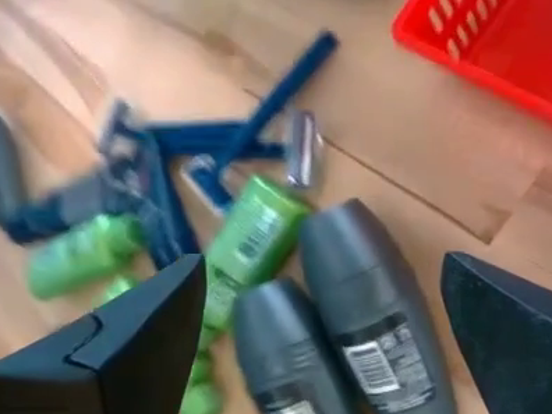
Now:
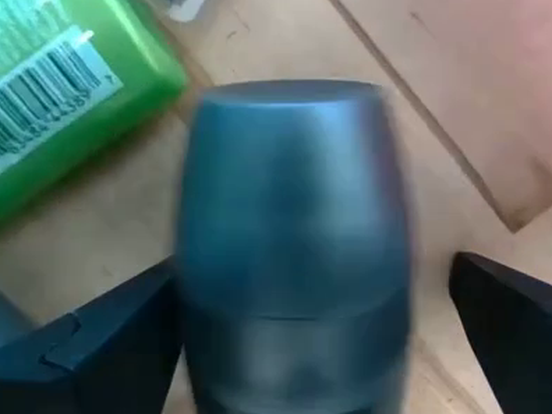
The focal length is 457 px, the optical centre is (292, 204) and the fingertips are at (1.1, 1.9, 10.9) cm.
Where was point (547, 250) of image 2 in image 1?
[510, 248]
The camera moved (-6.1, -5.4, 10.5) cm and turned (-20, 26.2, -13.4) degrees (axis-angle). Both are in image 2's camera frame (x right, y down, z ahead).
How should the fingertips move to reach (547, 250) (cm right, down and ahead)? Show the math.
Match in image 1: (510, 248)
Lens distortion: small
Corrected for the turn = (510, 248) rotated by (20, -26.2, 13.4) degrees = (291, 110)
Parallax in x = 291 − 547 = -256 px
Pixels from centre = 291 − 292 = -1 px
Depth = (focal length × move right − pixels from centre × move ahead) ÷ parallax = (457 × (-6.1) − (-1) × 10.5) ÷ (-256) = (-2787.7 − (-10.5)) ÷ (-256) = -2777.2 ÷ (-256) = 10.8 cm
Right of the camera = (x − centre x) × depth ÷ focal length = (547 − 292) × 10.8 ÷ 457 = 6.0 cm
Down from the camera = (y − centre y) × depth ÷ focal length = (250 − 204) × 10.8 ÷ 457 = 1.1 cm
From the fingertips = (right, down, depth) − fingertips = (6.0, 1.1, 10.8) − (1.1, 1.9, 10.9) = (4.9, -0.8, -0.1) cm
Between the fingers? no
